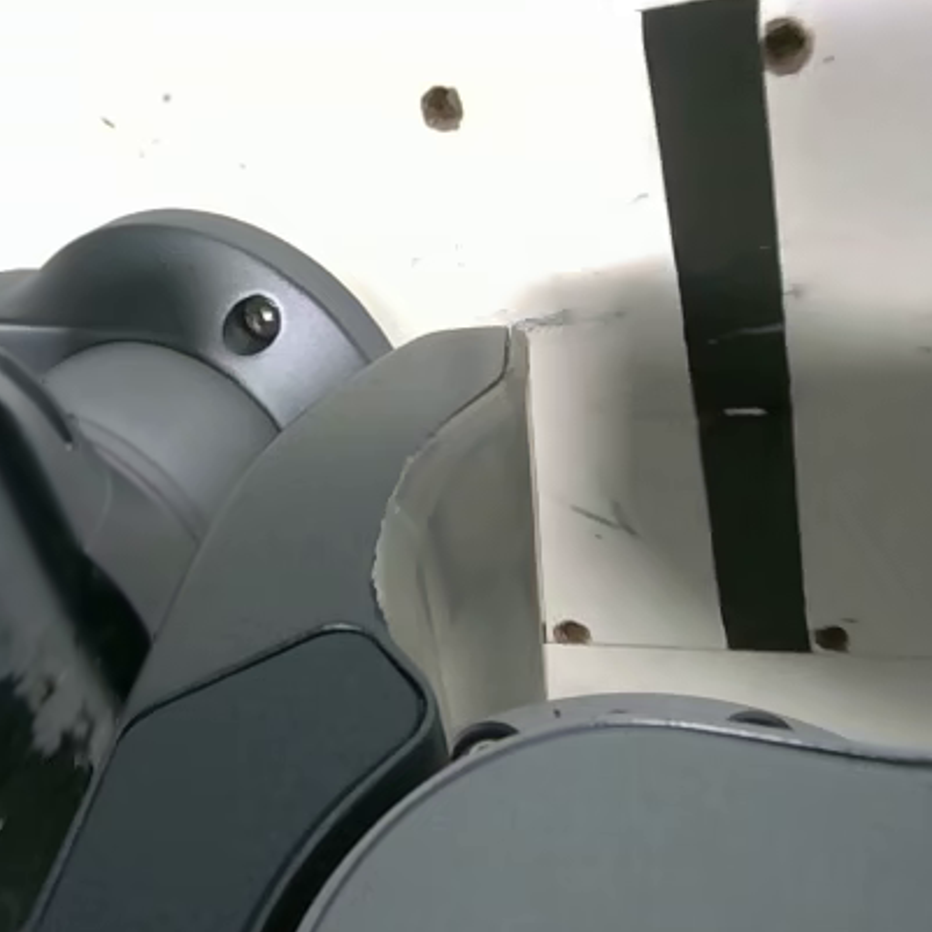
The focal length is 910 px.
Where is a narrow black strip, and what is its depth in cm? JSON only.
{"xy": [703, 49], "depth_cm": 15.8}
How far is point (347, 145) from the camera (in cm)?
18.5
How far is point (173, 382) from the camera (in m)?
0.187
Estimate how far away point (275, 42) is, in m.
0.178
